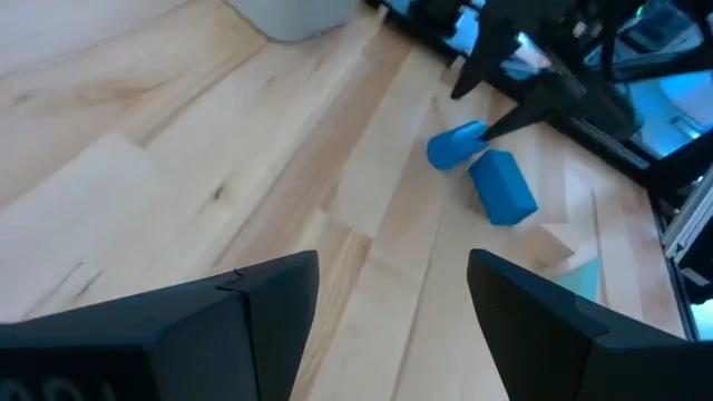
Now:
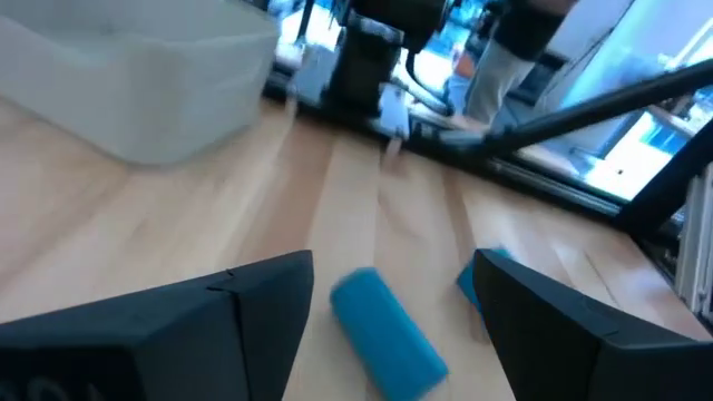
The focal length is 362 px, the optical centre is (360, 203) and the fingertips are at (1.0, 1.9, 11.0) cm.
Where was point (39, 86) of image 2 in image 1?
out of view
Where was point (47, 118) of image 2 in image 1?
out of view
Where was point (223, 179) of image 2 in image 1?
[322, 61]
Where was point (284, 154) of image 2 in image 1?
[368, 51]
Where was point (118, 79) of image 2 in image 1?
out of view
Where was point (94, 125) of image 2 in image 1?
[250, 4]
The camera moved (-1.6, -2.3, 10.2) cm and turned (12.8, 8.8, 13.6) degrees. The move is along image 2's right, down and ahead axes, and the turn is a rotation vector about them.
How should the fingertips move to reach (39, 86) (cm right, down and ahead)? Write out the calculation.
Same point in image 1: out of view, so can't triangulate
Estimated depth ≈ 20.1 cm
Right of the camera ≈ -18.0 cm
Down from the camera ≈ -6.6 cm
Offset = (right, down, depth) - fingertips = (-18.0, -6.6, 20.1) - (1.0, 1.9, 11.0) = (-19.0, -8.5, 9.1) cm
Between the fingers? no
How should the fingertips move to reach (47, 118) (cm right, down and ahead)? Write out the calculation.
Same point in image 1: out of view, so can't triangulate
Estimated depth ≈ 21.7 cm
Right of the camera ≈ -19.0 cm
Down from the camera ≈ -5.2 cm
Offset = (right, down, depth) - fingertips = (-19.0, -5.2, 21.7) - (1.0, 1.9, 11.0) = (-20.0, -7.1, 10.7) cm
Between the fingers? no
